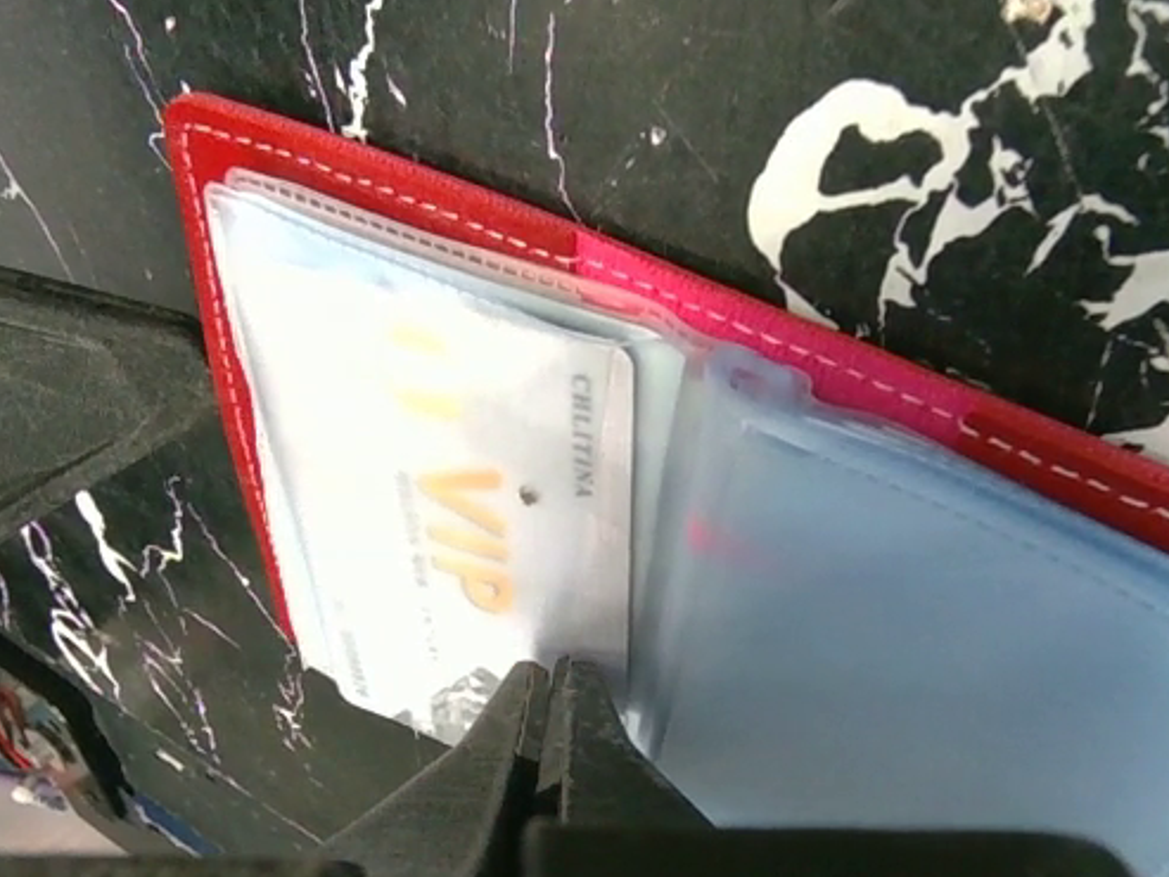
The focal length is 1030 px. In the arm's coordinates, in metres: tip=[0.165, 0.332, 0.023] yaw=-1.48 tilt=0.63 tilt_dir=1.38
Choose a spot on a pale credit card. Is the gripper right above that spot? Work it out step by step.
Pale credit card: pixel (444, 408)
Going straight down, the gripper lands at: (563, 668)
Error right in the picture: about -0.017 m
Error up in the picture: about 0.039 m
Picture right, in the arm's axes = (cos(yaw), sin(yaw)) = (cos(-1.48), sin(-1.48)) = (0.091, -0.996)
Picture up, in the arm's axes = (-sin(yaw), cos(yaw)) = (0.996, 0.091)
Move = error right * picture right + error up * picture up = -0.017 * (0.091, -0.996) + 0.039 * (0.996, 0.091) = (0.037, 0.020) m
New position = tip + move = (0.165, 0.332) + (0.037, 0.020) = (0.202, 0.352) m
Distance to move = sqrt(0.037^2 + 0.020^2) = 0.042 m
Lined up (within 0.02 m)? 0.042 >= 0.02, so no
